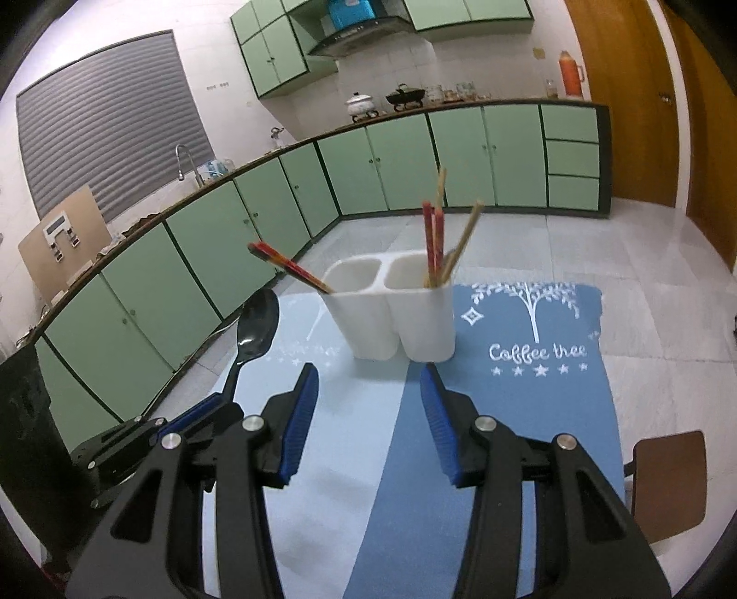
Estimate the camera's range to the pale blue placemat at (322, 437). about 30 centimetres
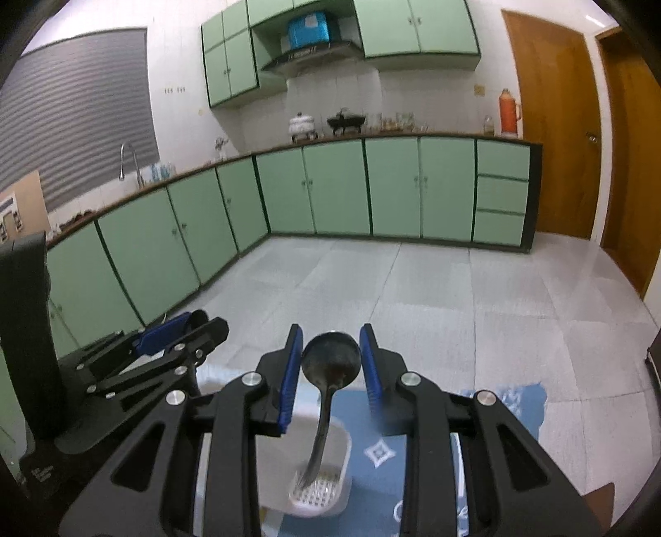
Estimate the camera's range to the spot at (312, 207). about 195 centimetres
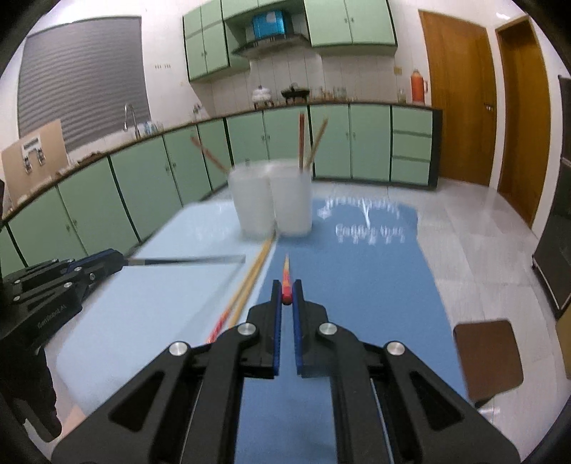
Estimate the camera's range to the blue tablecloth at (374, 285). about 28 centimetres
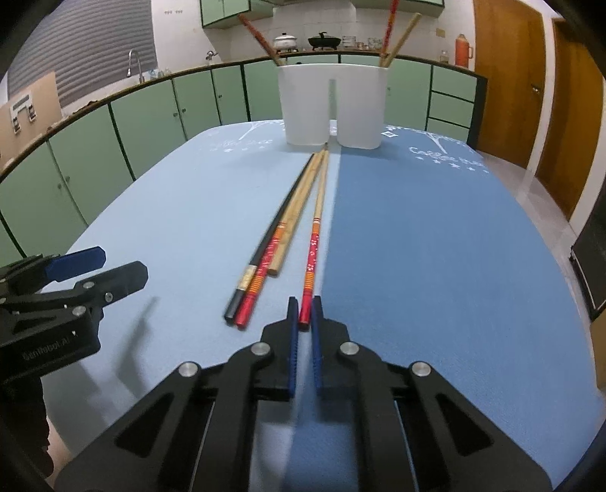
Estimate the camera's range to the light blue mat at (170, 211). about 22 centimetres
